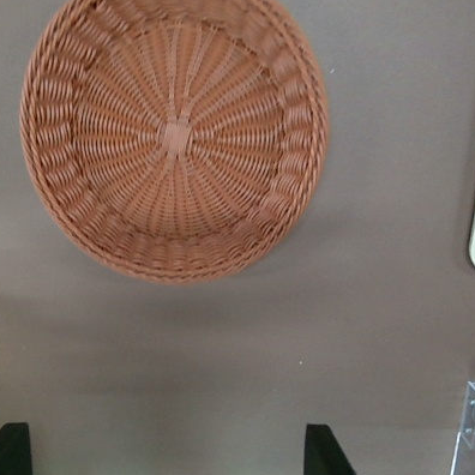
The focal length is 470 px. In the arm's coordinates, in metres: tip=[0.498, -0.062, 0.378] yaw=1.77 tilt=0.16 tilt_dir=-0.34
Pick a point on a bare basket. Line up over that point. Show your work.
Bare basket: pixel (173, 131)
Where the gripper would land: (220, 229)
Offset right in the picture ≈ -0.049 m
Offset up in the picture ≈ 0.104 m
Picture right, in the arm's axes = (cos(yaw), sin(yaw)) = (cos(1.77), sin(1.77)) = (-0.198, 0.980)
Picture up, in the arm's axes = (-sin(yaw), cos(yaw)) = (-0.980, -0.198)
Move = offset right * picture right + offset up * picture up = -0.049 * (-0.198, 0.980) + 0.104 * (-0.980, -0.198) = (-0.092, -0.069) m
Target = tip + move = (0.498, -0.062) + (-0.092, -0.069) = (0.406, -0.131) m
Length of the move = sqrt((-0.092)^2 + (-0.069)^2) = 0.115 m
Lined up before the move (within 0.02 m)? 0.115 >= 0.02, so no
